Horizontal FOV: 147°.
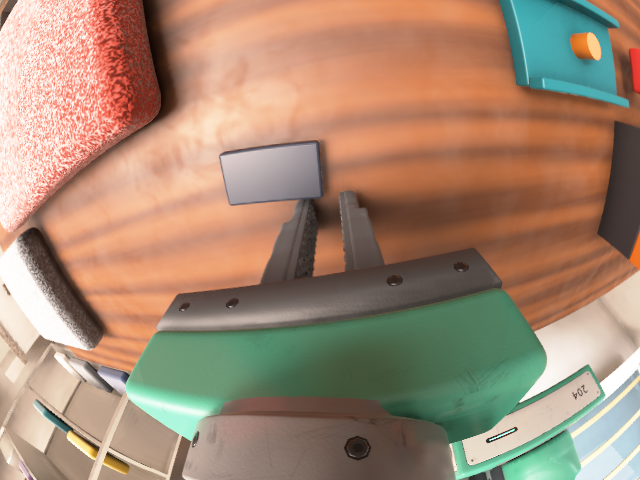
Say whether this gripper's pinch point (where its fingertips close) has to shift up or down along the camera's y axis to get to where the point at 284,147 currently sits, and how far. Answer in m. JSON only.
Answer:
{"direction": "up", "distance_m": 0.037}

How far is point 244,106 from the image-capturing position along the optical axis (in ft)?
0.48

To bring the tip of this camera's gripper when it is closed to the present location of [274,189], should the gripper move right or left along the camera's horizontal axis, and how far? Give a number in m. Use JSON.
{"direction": "left", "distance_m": 0.037}

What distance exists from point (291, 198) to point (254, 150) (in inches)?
1.64

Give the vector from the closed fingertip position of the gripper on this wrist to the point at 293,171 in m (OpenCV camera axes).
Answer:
(-0.024, -0.023, -0.024)

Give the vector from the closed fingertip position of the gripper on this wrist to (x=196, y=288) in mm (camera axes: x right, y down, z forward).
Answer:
(-132, 72, 45)

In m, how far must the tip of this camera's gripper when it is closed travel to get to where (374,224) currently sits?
0.04

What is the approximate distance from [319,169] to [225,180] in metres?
0.07

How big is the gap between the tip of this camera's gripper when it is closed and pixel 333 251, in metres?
0.04

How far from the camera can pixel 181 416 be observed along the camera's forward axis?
0.04m

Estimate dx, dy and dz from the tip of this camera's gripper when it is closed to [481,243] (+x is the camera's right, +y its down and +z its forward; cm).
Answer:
(14.1, 2.6, 1.1)

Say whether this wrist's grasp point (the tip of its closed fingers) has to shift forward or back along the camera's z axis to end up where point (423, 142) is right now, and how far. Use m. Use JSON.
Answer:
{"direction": "back", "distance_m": 0.028}

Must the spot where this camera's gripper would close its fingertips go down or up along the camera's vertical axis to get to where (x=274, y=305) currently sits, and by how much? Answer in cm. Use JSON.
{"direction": "down", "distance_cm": 4.1}

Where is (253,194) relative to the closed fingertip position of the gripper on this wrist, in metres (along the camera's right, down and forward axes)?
(-0.053, -0.009, -0.015)

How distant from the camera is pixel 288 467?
0.081ft

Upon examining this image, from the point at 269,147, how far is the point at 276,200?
3.8 cm

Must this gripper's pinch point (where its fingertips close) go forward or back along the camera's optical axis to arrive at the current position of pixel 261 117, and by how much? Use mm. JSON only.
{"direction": "back", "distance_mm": 33}

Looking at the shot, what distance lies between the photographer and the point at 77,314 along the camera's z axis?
24.2 cm

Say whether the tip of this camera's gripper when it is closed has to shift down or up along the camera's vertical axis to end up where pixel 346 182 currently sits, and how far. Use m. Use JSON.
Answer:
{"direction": "up", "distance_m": 0.018}

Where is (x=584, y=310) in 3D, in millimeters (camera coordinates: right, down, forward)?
(1659, 442, 880)
